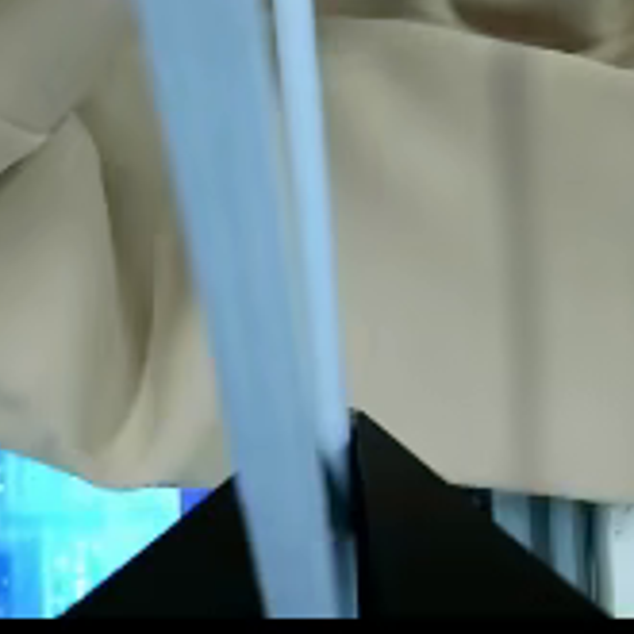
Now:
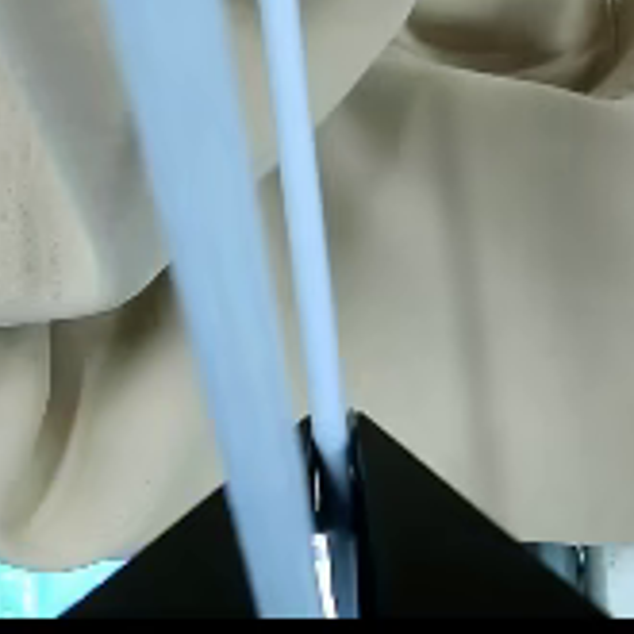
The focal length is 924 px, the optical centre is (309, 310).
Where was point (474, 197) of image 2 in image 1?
[503, 161]
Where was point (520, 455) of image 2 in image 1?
[532, 402]
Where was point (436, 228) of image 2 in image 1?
[466, 187]
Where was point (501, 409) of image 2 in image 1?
[516, 358]
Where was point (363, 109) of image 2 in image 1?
[406, 76]
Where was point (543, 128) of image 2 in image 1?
[571, 100]
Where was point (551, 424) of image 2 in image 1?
[562, 375]
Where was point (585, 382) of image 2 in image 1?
[597, 337]
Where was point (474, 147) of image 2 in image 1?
[506, 115]
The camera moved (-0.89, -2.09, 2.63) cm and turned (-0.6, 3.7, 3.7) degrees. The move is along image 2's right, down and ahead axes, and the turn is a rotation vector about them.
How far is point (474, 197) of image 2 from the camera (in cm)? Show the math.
Match in image 1: (503, 161)
Lens distortion: small
Without the rotation = (503, 161) rotated by (0.6, -3.7, -3.7) degrees = (432, 143)
Disparity in y = 143 - 197 = -54 px
Pixels from centre = 143 - 310 = -167 px
Depth = (focal length * move down - pixels from centre * move ahead) / disparity = (924 * (-2.09) - (-167) * 2.63) / (-54) = (-1931.16 - (-439.21)) / (-54) = -1491.95 / (-54) = 27.6 cm
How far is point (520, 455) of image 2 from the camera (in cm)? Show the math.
Match in image 1: (532, 402)
Lens distortion: small
Without the rotation = (532, 402) rotated by (0.6, -3.7, -3.7) degrees = (475, 379)
Disparity in y = 379 - 455 = -76 px
Pixels from centre = 379 - 310 = 69 px
Depth = (focal length * move down - pixels from centre * move ahead) / disparity = (924 * (-2.09) - 69 * 2.63) / (-76) = (-1931.16 - 181.47) / (-76) = -2112.63 / (-76) = 27.8 cm
